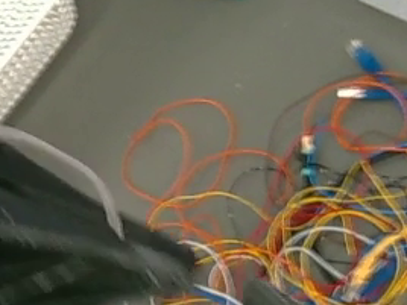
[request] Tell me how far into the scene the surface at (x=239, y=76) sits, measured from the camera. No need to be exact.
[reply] 65 cm
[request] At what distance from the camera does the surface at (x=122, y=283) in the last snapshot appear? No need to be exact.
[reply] 20 cm
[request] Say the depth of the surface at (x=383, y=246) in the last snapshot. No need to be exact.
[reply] 52 cm
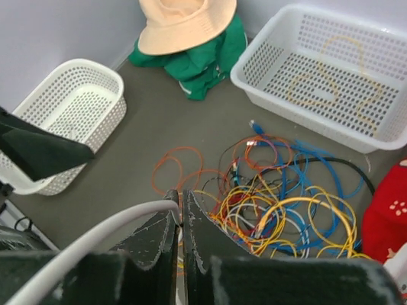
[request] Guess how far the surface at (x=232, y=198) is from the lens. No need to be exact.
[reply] 61 cm
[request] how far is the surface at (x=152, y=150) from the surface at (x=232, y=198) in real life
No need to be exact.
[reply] 22 cm
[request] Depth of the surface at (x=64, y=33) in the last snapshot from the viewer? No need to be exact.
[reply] 75 cm
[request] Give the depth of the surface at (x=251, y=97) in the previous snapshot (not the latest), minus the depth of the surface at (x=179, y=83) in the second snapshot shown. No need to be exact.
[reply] -14 cm
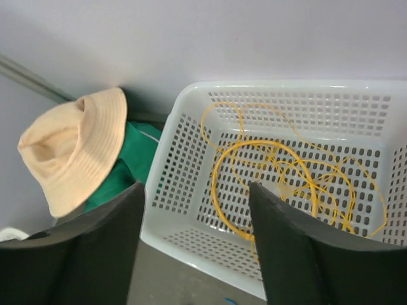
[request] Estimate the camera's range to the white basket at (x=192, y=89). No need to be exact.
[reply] 41 cm
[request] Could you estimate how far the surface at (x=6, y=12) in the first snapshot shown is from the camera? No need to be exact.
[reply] 76 cm
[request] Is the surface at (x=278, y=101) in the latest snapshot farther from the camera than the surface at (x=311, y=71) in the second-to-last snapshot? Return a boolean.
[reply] false
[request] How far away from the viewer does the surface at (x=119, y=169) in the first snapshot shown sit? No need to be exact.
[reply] 63 cm
